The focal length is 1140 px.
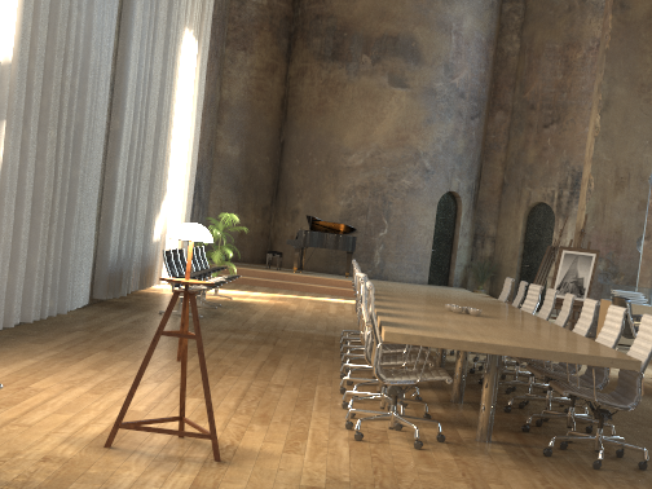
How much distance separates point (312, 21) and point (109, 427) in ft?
70.9

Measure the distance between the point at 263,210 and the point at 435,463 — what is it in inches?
839

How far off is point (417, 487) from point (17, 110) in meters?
5.89

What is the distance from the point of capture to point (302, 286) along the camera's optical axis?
24.1m

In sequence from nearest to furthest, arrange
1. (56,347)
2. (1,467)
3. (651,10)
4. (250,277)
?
(1,467) → (56,347) → (651,10) → (250,277)

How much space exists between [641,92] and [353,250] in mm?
7824

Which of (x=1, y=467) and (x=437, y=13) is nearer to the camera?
(x=1, y=467)

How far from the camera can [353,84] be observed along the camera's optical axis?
87.4 feet

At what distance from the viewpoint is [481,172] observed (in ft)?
93.3

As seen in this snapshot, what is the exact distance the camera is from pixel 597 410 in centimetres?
756

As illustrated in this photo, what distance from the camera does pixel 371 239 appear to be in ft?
87.0

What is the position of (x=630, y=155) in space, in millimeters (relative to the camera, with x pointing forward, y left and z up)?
(19985, -5363, 1552)

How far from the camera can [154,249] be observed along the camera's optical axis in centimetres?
1850

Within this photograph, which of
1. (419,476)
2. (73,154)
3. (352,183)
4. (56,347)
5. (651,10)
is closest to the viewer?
(419,476)

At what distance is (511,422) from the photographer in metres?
8.86

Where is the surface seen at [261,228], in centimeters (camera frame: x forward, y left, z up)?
(2795, 156, 38)

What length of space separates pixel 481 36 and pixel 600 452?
2119 centimetres

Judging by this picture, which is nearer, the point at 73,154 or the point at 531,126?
the point at 73,154

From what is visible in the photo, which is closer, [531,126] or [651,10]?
[651,10]

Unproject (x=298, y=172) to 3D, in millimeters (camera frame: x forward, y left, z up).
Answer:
(27424, 656, 1698)

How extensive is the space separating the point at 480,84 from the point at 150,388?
20.3 meters

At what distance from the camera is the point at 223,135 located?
26.9m

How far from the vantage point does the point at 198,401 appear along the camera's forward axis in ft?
26.8
